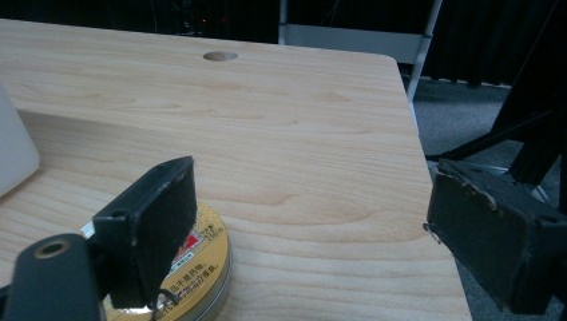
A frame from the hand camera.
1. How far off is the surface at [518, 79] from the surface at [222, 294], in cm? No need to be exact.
roughly 124 cm
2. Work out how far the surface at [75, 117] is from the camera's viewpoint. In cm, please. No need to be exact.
Looks like 26 cm.
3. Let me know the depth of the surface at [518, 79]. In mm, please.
985 mm or so.
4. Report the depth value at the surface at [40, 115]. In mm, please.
Maybe 262 mm.
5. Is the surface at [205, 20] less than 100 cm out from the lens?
no
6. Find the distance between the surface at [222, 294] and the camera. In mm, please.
Estimated at 123 mm.
